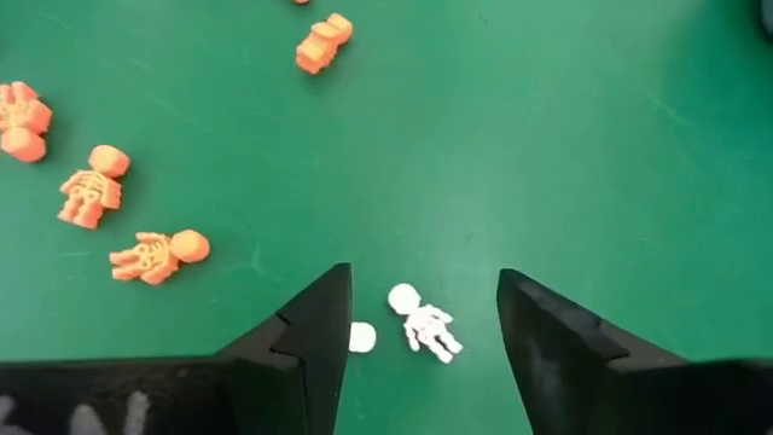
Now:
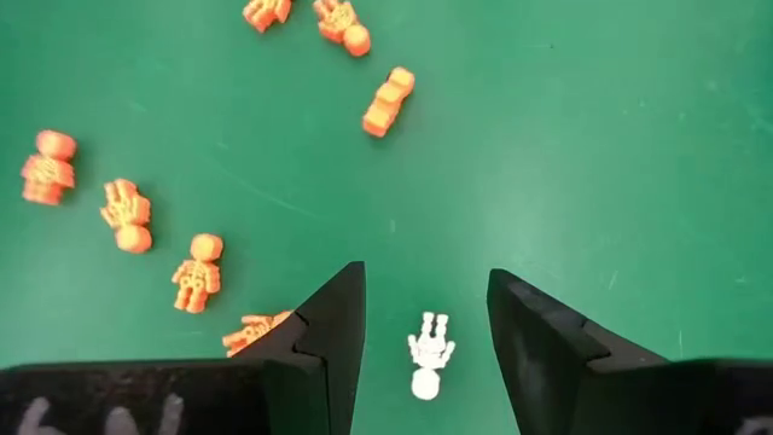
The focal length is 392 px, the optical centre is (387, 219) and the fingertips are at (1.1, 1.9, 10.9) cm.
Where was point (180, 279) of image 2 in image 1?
[70, 189]
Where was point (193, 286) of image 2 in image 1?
[85, 197]
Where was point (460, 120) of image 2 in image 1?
[394, 70]
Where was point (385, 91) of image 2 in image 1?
[322, 27]
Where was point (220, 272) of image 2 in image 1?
[122, 190]
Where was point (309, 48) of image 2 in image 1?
out of view
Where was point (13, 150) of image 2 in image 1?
out of view
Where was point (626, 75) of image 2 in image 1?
[547, 52]
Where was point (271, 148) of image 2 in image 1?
[198, 73]
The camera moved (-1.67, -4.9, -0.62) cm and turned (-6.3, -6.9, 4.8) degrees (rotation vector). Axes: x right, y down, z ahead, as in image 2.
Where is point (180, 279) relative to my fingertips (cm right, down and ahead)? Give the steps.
In image 1: (70, 189)
Lens distortion: small
Corrected for the turn = (70, 189) rotated by (6.3, 6.9, -4.8) degrees = (136, 172)
Disparity in y = 172 - 279 = -107 px
Pixels from centre = 172 - 219 = -47 px
Depth = (focal length * move down - pixels from centre * move ahead) / disparity = (392 * (-4.9) - (-47) * (-0.62)) / (-107) = (-1920.8 - 29.14) / (-107) = -1949.94 / (-107) = 18.2 cm
Right of the camera = (x - centre x) * depth / focal length = (180 - 387) * 18.2 / 392 = -9.6 cm
Down from the camera = (y - centre y) * depth / focal length = (279 - 219) * 18.2 / 392 = 2.8 cm
From the fingertips = (right, down, depth) - fingertips = (-9.6, 2.8, 18.2) - (1.1, 1.9, 10.9) = (-10.7, 0.9, 7.3) cm
Would the fingertips close on that exact spot? no
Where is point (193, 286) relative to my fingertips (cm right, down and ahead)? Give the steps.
In image 1: (85, 197)
Lens distortion: small
Corrected for the turn = (85, 197) rotated by (6.3, 6.9, -4.8) degrees = (150, 179)
Disparity in y = 179 - 286 = -107 px
Pixels from centre = 179 - 219 = -40 px
Depth = (focal length * move down - pixels from centre * move ahead) / disparity = (392 * (-4.9) - (-40) * (-0.62)) / (-107) = (-1920.8 - 24.8) / (-107) = -1945.6 / (-107) = 18.2 cm
Right of the camera = (x - centre x) * depth / focal length = (193 - 387) * 18.2 / 392 = -9.0 cm
Down from the camera = (y - centre y) * depth / focal length = (286 - 219) * 18.2 / 392 = 3.1 cm
From the fingertips = (right, down, depth) - fingertips = (-9.0, 3.1, 18.2) - (1.1, 1.9, 10.9) = (-10.1, 1.2, 7.3) cm
Would the fingertips close on that exact spot? no
